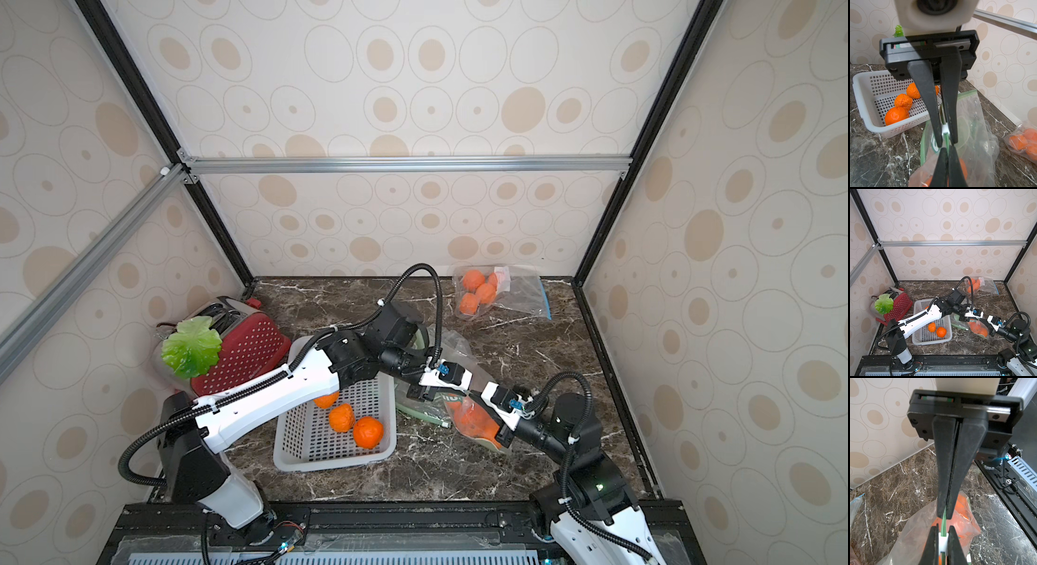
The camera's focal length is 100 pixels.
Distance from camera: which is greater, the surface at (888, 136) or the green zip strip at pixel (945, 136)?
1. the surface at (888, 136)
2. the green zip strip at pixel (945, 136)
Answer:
1
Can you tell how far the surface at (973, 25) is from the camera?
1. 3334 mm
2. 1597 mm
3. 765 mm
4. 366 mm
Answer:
3
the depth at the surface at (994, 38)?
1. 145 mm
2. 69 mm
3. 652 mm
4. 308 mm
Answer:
3
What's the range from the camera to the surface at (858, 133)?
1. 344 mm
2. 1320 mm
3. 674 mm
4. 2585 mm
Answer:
1
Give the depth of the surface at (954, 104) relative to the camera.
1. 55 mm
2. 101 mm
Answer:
2
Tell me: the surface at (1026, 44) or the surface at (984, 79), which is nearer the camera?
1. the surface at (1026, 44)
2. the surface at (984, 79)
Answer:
1
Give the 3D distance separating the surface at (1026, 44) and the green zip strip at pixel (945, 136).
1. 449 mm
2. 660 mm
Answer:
2
